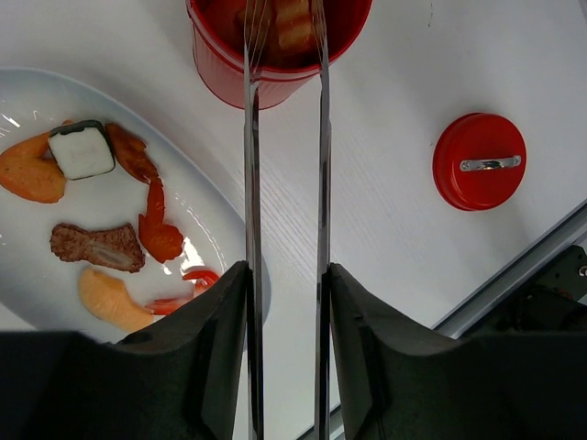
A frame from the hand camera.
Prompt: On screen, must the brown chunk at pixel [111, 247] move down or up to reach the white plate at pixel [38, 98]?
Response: up

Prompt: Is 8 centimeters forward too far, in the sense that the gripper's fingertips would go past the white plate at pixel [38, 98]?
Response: No.

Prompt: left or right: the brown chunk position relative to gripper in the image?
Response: left

